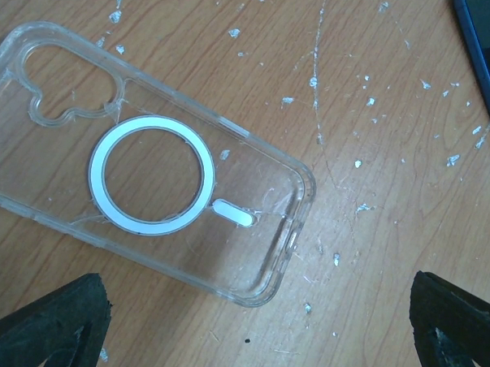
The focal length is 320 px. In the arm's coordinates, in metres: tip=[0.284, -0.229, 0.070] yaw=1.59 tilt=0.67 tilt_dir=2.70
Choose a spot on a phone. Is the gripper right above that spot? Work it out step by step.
Phone: at (484, 3)
Where the gripper would land: (216, 268)
Gap right in the image ≈ 0.192 m
Gap up in the image ≈ 0.178 m
Image right, in the arm's axes = (cos(yaw), sin(yaw)) = (cos(1.59), sin(1.59)) = (-0.019, 1.000)
Image up, in the arm's axes = (-sin(yaw), cos(yaw)) = (-1.000, -0.019)
Move = gap right × image right + gap up × image up = 0.192 × (-0.019, 1.000) + 0.178 × (-1.000, -0.019) = (-0.182, 0.189) m
New position = tip + move = (0.284, -0.229) + (-0.182, 0.189) = (0.102, -0.040) m
Length of the move = √((-0.182)² + 0.189²) = 0.262 m
Lined up (within 0.02 m)? 0.262 ≥ 0.02, so no
